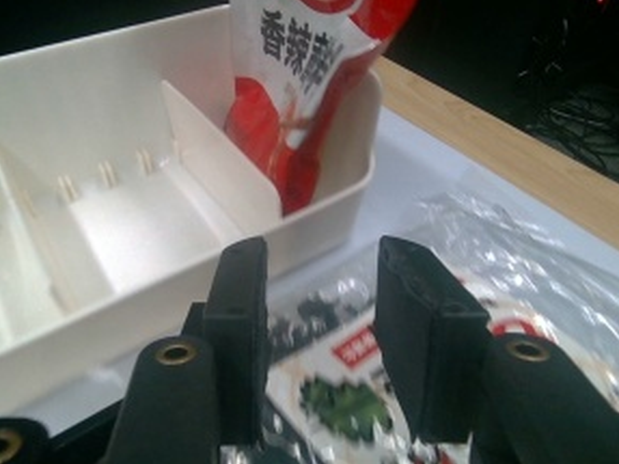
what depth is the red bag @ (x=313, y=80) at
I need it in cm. 21.7 cm
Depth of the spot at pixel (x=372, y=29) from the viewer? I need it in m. 0.191 m
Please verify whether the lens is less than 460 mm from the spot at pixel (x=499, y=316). yes
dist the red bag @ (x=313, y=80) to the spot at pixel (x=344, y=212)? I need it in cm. 6.6 cm
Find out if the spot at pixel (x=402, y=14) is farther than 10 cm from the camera yes
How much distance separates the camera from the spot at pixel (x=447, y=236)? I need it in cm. 28.8 cm
